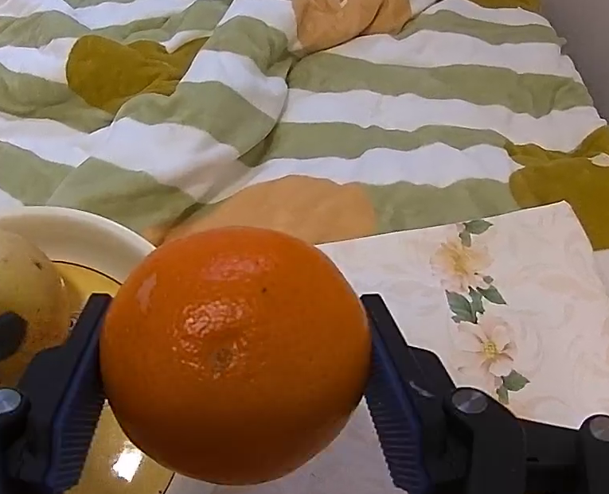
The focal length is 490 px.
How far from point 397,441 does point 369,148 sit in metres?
0.493

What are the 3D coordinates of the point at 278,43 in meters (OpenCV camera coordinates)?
(-0.030, -0.265, 0.600)

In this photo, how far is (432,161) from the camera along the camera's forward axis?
51.2cm

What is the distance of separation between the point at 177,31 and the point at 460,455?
70.1 centimetres

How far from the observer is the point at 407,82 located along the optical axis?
64.2cm

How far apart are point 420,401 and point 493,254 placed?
0.224m

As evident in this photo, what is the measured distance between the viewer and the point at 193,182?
0.470 meters

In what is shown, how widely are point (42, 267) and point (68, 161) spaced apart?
36.9 centimetres

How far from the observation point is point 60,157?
51.7 centimetres

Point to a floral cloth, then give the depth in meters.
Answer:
(509, 299), 0.270 meters

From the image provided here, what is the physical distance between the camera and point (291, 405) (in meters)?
0.087

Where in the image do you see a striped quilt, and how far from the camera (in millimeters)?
(232, 83), 522 millimeters

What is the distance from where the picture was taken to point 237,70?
539mm

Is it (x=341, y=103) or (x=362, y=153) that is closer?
(x=362, y=153)

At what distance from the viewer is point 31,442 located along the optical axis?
6.5 cm

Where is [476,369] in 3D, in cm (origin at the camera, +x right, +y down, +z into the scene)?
(9.3, 6.7, 24.7)

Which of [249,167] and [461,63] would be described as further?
[461,63]

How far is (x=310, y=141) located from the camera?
56.6 cm

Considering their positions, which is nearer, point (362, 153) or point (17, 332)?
point (17, 332)
